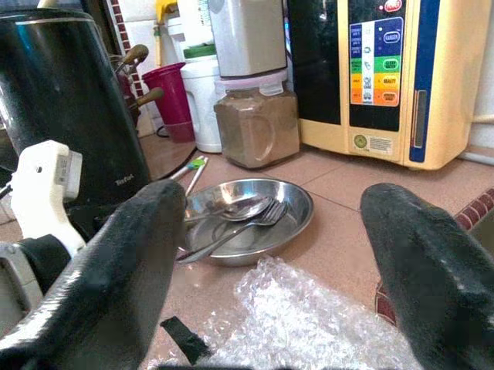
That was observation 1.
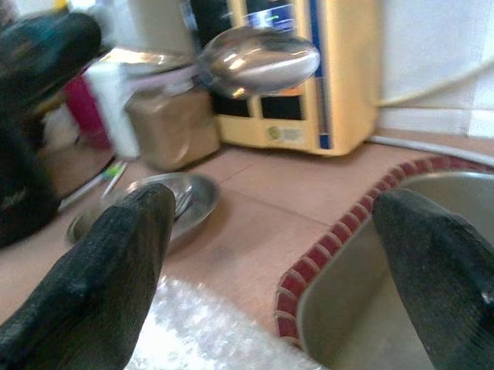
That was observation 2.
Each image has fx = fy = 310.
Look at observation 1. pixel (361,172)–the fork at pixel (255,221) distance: 18.6 cm
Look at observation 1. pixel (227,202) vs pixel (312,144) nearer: Pixel (227,202)
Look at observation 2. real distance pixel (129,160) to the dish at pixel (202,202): 28.7 cm
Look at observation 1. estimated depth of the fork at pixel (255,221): 36.1 cm
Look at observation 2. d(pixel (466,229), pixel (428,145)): 37.3 cm
